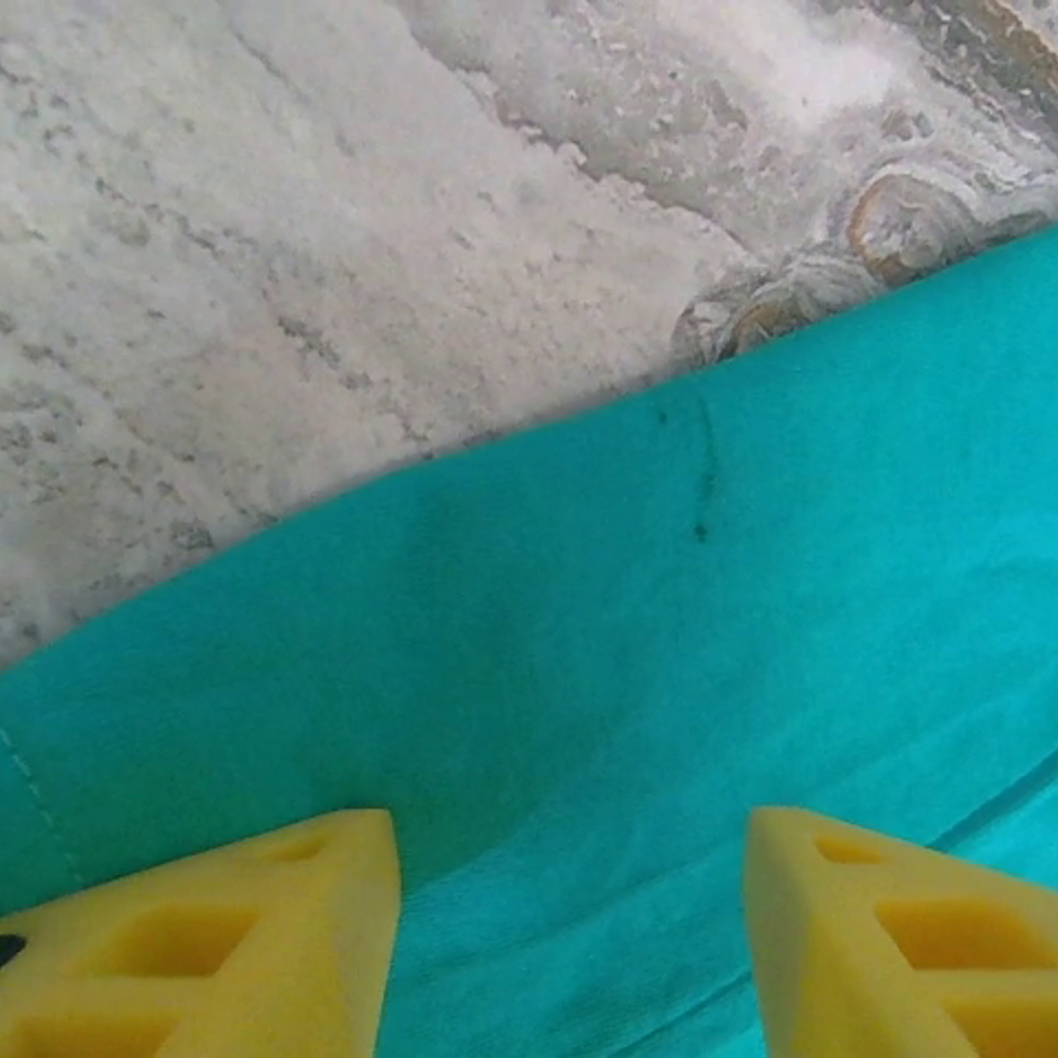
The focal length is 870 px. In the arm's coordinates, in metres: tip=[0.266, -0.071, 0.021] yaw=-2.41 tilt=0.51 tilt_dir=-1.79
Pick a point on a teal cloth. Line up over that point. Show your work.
Teal cloth: at (900, 571)
Going straight down, the gripper lands at: (550, 837)
Error right in the image ≈ 0.049 m
Error up in the image ≈ 0.026 m
Image right, in the arm's axes = (cos(yaw), sin(yaw)) = (cos(-2.41), sin(-2.41)) = (-0.744, -0.668)
Image up, in the arm's axes = (-sin(yaw), cos(yaw)) = (0.668, -0.744)
Move = error right × image right + error up × image up = 0.049 × (-0.744, -0.668) + 0.026 × (0.668, -0.744) = (-0.019, -0.052) m
Goal = tip + move = (0.266, -0.071) + (-0.019, -0.052) = (0.247, -0.123) m
Length of the move = √((-0.019)² + (-0.052)²) = 0.055 m
Lined up before moving (within 0.02 m)? 0.055 ≥ 0.02, so no
